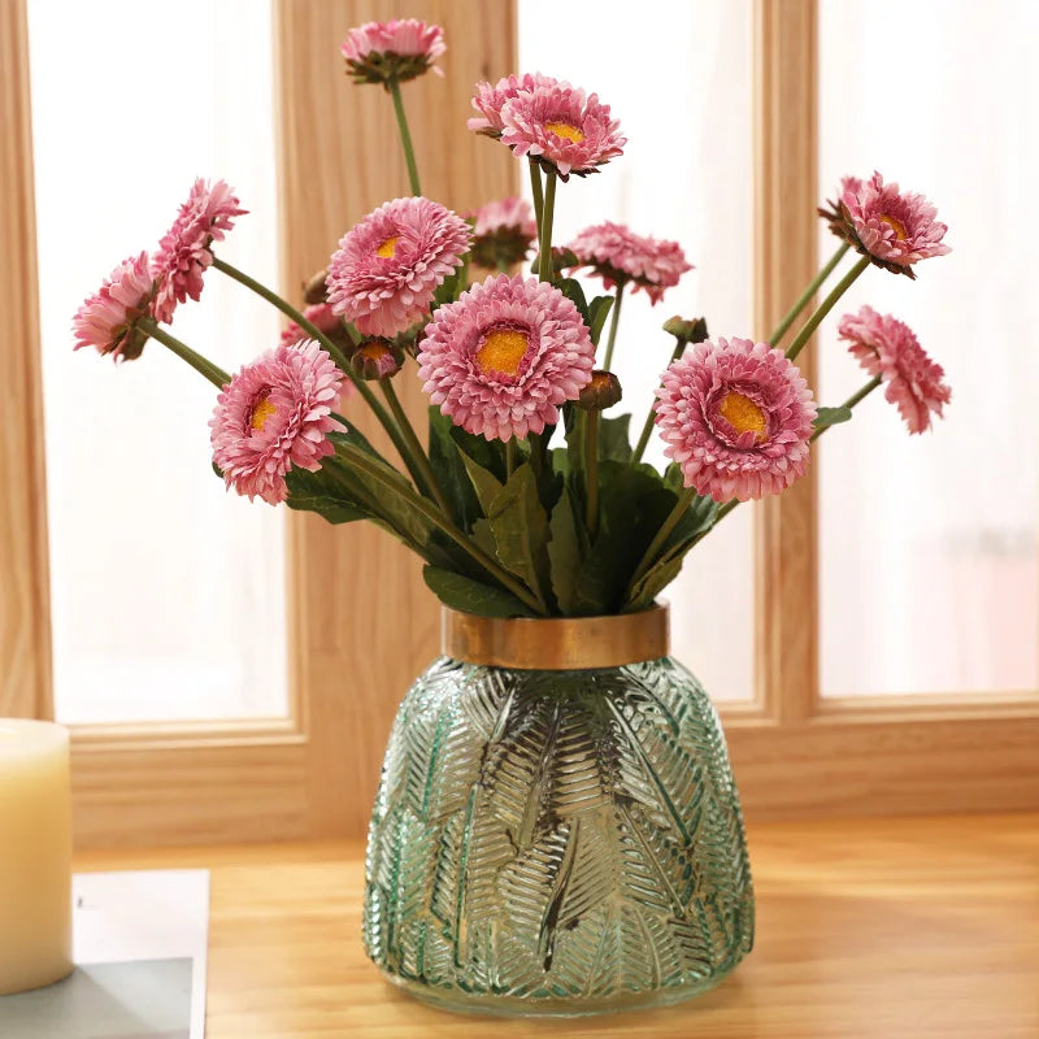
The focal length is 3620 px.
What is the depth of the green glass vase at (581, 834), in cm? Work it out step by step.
Edge pixels: (558, 618), (558, 1012)
Actual span ≈ 15.8 cm
Span in pixels = 1012 - 618 = 394 px
Distance from the camera = focal length · actual span / span in pixels = 3620 · 15.8 / 394 = 145.2 cm
